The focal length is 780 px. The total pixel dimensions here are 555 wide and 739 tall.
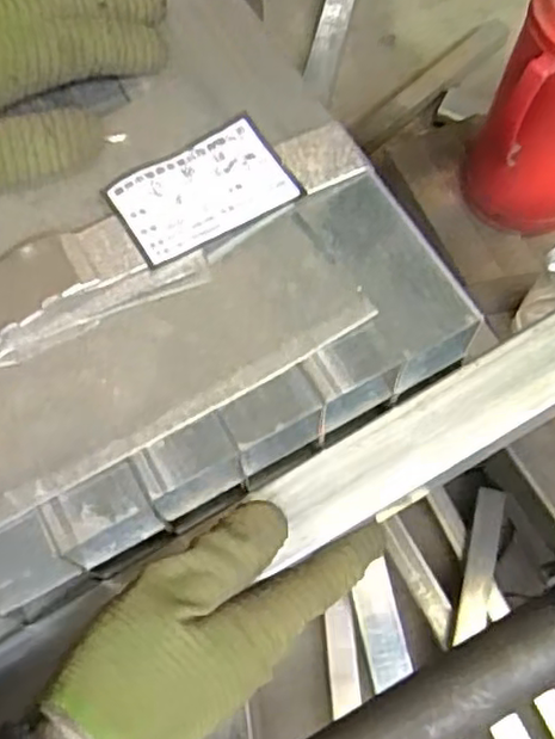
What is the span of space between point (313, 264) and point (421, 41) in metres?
1.417

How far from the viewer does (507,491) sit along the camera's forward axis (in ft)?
3.904

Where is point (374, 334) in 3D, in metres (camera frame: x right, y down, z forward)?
(0.041, -0.015, 0.338)

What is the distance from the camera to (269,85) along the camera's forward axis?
1.262 feet

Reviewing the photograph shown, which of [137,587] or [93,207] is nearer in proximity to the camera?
[137,587]

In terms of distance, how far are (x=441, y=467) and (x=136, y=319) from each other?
0.159 meters

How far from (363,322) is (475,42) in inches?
56.25

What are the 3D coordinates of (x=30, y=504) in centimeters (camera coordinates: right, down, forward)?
(-9.8, 5.4, 31.0)

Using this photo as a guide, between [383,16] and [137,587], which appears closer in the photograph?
[137,587]

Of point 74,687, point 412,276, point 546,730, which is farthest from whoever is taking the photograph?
point 546,730

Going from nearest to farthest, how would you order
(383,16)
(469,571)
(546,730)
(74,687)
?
(74,687) → (546,730) → (469,571) → (383,16)

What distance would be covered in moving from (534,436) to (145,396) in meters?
0.389

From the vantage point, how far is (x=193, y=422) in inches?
12.72

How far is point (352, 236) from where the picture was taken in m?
0.357

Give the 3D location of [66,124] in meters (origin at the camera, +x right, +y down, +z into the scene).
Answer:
(-0.096, -0.111, 0.358)

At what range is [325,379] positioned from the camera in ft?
1.071

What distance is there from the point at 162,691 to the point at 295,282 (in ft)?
0.582

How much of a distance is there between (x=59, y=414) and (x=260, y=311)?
0.312 ft

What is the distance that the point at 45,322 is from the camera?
0.337 meters

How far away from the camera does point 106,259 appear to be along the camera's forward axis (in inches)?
13.55

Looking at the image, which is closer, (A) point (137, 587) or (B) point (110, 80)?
(A) point (137, 587)

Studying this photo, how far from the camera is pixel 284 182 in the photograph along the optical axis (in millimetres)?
359

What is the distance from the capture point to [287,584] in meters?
0.354
